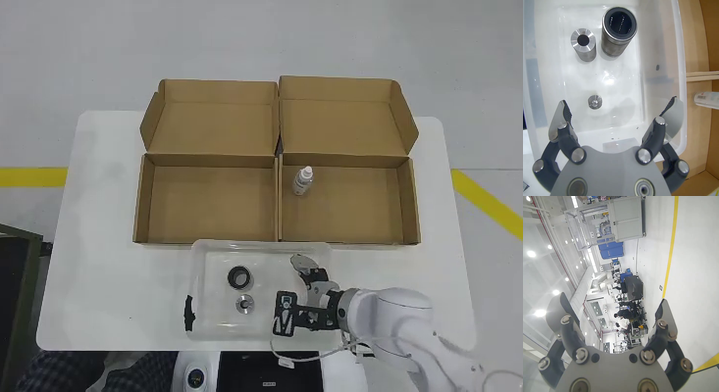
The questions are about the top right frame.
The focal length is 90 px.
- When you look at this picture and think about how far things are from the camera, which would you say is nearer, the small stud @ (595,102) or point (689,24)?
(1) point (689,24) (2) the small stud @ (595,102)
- 2
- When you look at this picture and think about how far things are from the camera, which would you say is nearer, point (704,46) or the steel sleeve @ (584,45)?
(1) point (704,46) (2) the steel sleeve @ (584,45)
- 2
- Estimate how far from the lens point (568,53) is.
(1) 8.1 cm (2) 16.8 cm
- 2
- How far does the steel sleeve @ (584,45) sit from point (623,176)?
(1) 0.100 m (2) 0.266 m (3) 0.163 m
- 3
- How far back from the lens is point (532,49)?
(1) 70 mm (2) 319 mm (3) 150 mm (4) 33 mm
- 3
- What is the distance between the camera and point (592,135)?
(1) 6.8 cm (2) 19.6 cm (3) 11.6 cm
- 2
